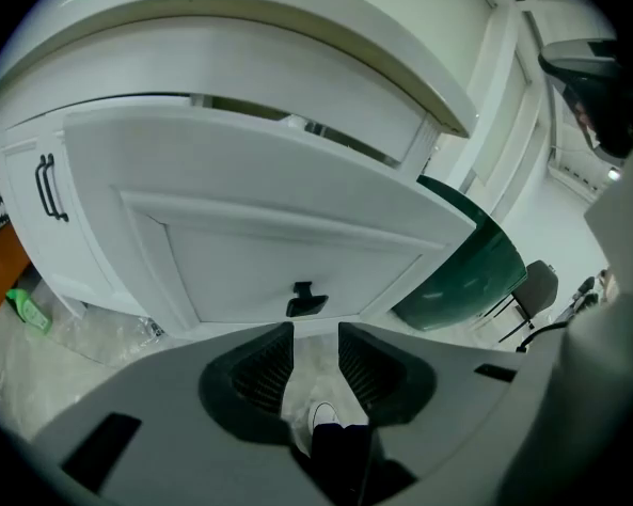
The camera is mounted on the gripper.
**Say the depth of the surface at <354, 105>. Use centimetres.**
Around 14.7 cm.

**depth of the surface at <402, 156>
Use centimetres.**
Around 21.0 cm.

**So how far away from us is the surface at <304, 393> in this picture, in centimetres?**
Around 45.3 cm.

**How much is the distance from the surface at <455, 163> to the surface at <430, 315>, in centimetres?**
Around 96.1 cm.

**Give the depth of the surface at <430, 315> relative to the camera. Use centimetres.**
Around 67.2 cm.

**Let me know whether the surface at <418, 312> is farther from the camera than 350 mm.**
Yes.

